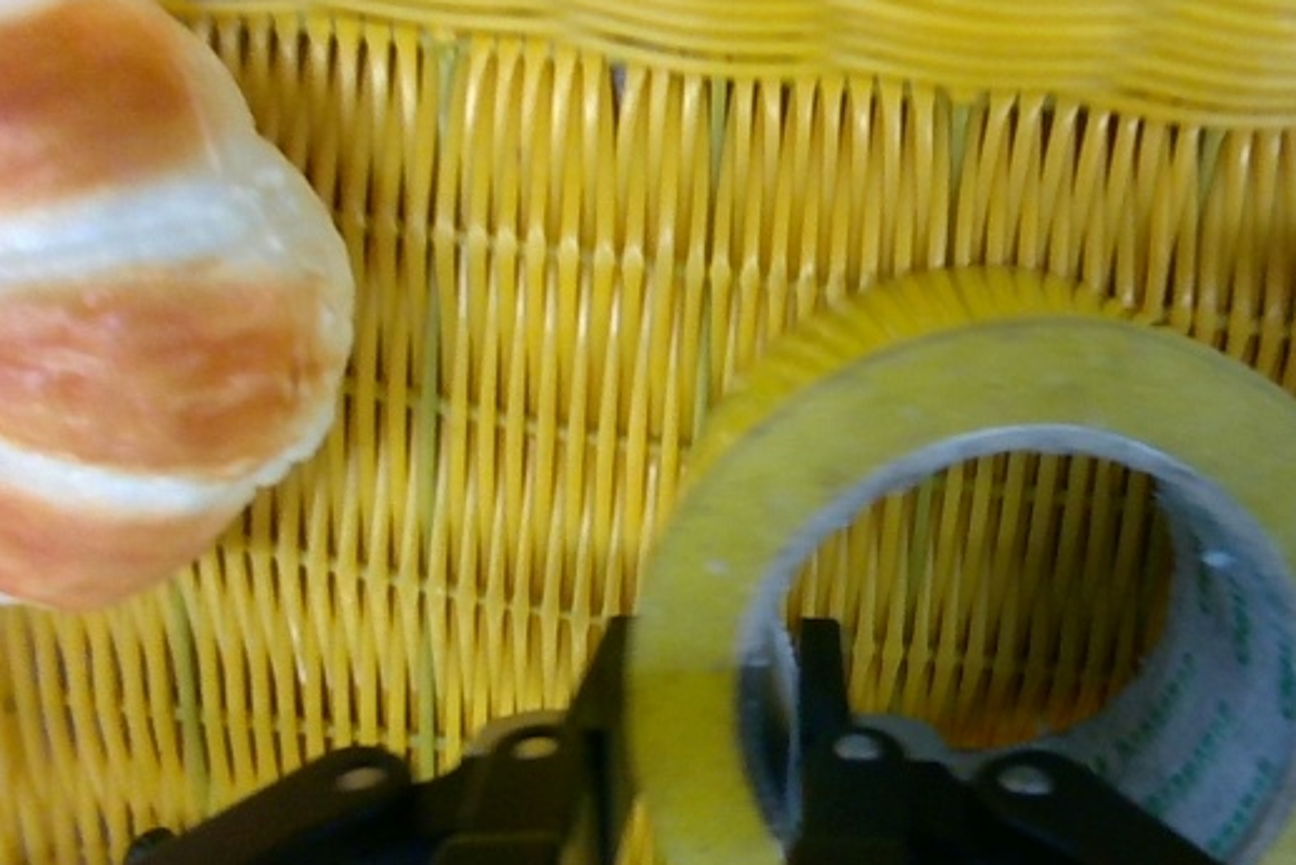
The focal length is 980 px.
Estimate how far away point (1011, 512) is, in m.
0.180
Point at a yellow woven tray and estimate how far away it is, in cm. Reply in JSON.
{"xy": [617, 96], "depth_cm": 16.8}
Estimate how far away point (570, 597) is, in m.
0.187
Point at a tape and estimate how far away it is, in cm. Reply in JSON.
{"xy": [1269, 730], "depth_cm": 13.9}
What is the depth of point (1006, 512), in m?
0.180
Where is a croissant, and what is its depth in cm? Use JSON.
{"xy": [161, 267], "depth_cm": 12.8}
